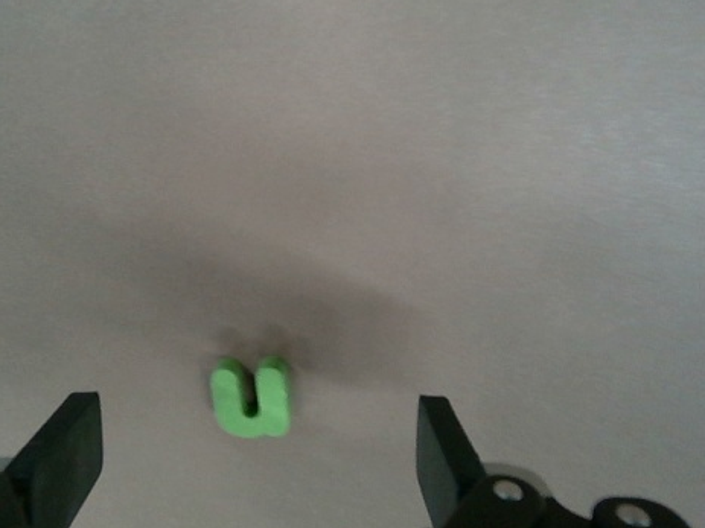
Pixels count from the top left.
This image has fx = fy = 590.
Question for the scene: gripper goes 43 mm ahead in its facing direction — is the small green U-shaped letter at 252,408 still beyond it?
a: Yes
b: No
Answer: b
